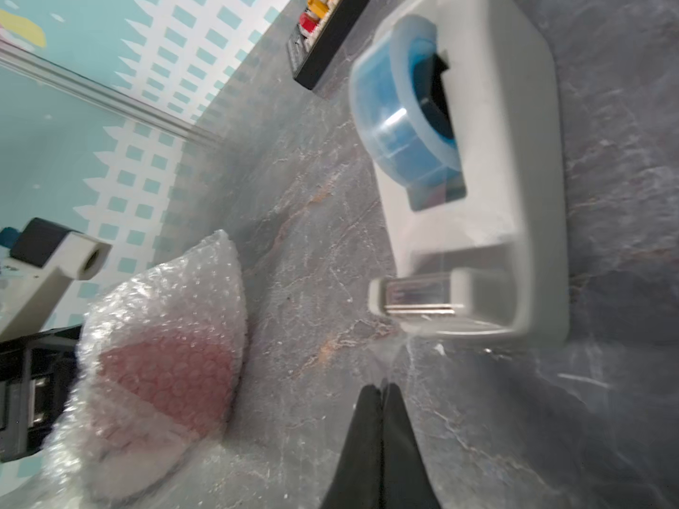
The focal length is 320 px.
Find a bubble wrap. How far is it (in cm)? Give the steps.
Location: (142, 422)
Edge pixels: (78, 362), (219, 437)
Size in pixels = sqrt((219 - 78)**2 + (437 - 362)**2) = 160 px
Real size ~ 10.0 cm
Distance = focal length * real size / size in pixels = 320 * 10.0 / 160 = 20.0 cm
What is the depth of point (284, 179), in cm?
28.5
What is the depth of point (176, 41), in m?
0.560
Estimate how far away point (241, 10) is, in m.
0.486
